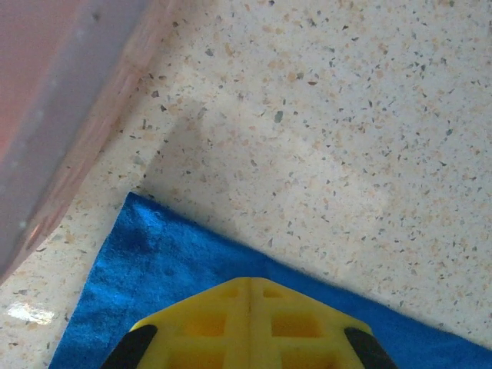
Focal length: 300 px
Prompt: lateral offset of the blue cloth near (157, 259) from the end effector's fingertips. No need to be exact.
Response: 4 centimeters to the left.

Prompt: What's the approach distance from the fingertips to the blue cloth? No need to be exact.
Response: 3 centimeters.

